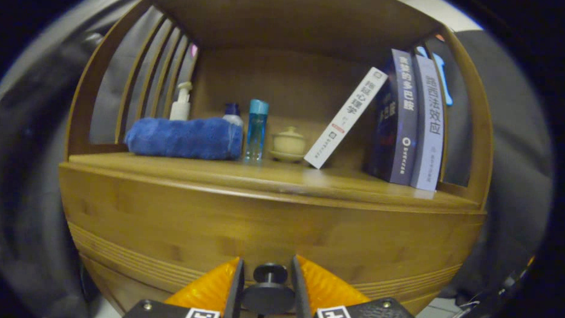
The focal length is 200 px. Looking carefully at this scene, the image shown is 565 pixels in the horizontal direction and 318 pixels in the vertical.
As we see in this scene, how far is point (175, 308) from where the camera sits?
50 millimetres

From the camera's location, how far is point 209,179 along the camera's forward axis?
0.464ft

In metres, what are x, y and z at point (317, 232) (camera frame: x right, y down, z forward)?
(0.027, 0.061, 0.136)

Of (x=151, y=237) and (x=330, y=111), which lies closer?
(x=151, y=237)

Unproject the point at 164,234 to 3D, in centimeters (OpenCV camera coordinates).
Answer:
(-9.6, 6.7, 12.8)

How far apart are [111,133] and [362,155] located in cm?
72.2

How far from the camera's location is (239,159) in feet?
1.08

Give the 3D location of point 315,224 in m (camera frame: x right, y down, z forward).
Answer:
(0.025, 0.054, 0.135)

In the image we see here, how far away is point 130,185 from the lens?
130mm

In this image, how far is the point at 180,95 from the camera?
15.39 inches

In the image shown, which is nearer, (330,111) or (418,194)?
(418,194)

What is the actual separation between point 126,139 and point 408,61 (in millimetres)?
458

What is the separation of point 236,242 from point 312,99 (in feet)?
1.46

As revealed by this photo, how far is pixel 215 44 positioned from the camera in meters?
0.45

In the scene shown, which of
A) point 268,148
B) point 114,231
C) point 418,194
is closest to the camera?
point 114,231

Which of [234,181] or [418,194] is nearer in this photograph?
[234,181]

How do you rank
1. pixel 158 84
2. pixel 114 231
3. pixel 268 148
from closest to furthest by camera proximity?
pixel 114 231
pixel 158 84
pixel 268 148

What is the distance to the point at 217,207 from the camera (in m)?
0.13

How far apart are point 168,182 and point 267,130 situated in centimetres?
36.6

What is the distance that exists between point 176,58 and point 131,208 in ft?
1.47

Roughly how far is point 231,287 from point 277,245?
0.184 ft

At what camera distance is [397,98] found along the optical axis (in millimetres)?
259

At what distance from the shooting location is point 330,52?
18.21 inches
